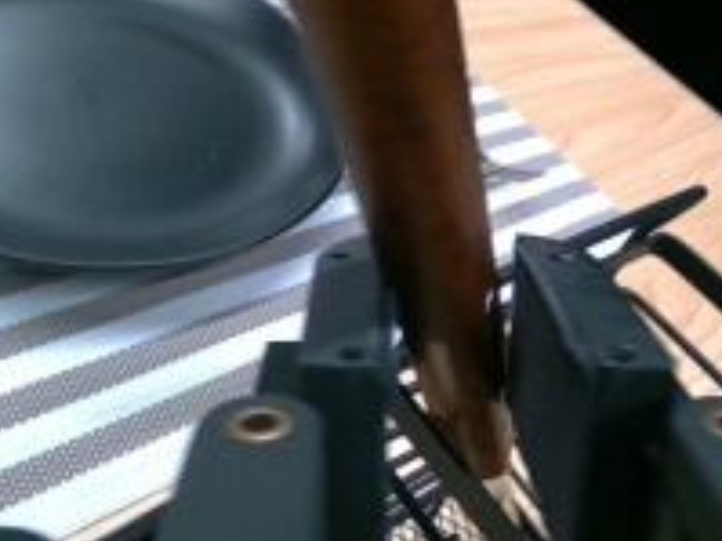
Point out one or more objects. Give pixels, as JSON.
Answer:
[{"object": "handle", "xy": [382, 128]}]

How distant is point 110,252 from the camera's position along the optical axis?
265 millimetres

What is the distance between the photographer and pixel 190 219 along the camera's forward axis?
29.2 cm

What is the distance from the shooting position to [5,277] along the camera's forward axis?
259 mm

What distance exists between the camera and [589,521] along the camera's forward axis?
0.254ft

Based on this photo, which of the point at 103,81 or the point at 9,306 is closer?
the point at 9,306

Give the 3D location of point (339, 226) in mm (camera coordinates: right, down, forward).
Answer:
(-9, -18, 326)

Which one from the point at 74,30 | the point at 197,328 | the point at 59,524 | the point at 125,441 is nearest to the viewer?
the point at 59,524

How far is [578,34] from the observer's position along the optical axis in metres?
0.538

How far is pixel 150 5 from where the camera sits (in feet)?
1.198

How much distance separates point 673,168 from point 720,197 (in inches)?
1.24

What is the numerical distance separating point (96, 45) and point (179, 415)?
184 mm

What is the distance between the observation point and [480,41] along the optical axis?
482mm

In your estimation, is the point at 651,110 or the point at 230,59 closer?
the point at 230,59

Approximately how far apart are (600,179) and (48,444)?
1.000ft

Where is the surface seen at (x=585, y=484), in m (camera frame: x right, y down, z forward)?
(0.022, 0.021, 0.076)

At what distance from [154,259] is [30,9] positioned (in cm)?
16.0

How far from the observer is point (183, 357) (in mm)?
260
